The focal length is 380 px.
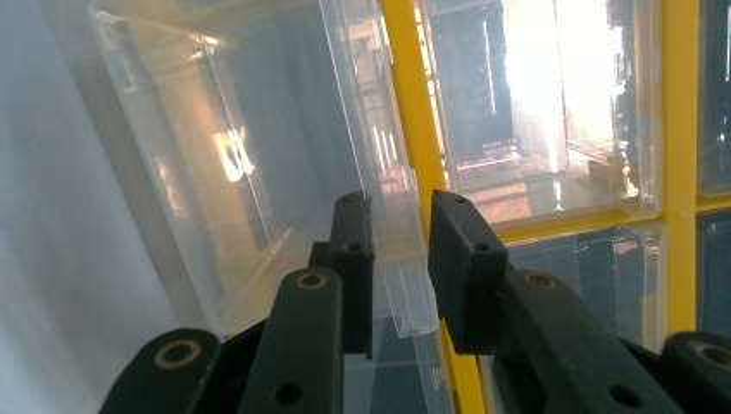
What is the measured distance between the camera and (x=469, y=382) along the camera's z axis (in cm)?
17.8

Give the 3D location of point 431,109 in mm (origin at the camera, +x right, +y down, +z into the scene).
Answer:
(27, -40, 153)

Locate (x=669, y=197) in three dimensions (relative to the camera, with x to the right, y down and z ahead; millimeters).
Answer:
(120, -3, 147)

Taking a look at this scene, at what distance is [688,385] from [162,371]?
7.8cm

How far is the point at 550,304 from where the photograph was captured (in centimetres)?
6.6

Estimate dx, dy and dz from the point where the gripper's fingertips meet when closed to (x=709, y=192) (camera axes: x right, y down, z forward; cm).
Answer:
(13.0, -1.2, 3.8)

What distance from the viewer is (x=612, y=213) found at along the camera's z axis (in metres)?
0.153

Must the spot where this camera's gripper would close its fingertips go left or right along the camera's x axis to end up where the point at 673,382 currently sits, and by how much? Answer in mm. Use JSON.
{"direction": "right", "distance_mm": 40}

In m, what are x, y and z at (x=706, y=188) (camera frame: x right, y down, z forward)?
(0.138, -0.007, 0.151)

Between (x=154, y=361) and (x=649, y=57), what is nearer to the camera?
(x=154, y=361)

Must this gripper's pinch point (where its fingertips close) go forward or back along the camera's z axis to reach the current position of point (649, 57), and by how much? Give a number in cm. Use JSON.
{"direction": "forward", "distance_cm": 2.3}

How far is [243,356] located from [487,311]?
4.9 centimetres

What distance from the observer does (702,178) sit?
0.495 feet

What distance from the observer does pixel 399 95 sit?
150 mm

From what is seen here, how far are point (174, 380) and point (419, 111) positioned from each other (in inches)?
5.03

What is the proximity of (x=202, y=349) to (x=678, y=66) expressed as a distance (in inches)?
6.86

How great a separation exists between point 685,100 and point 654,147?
19mm

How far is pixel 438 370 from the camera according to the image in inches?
7.17

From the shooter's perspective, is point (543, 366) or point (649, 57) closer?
point (543, 366)

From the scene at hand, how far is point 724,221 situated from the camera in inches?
6.18

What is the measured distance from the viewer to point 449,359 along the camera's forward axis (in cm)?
17.7

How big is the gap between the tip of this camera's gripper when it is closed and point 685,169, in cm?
12.1

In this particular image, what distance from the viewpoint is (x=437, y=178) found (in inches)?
6.26

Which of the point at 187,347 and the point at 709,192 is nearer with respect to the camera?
the point at 187,347
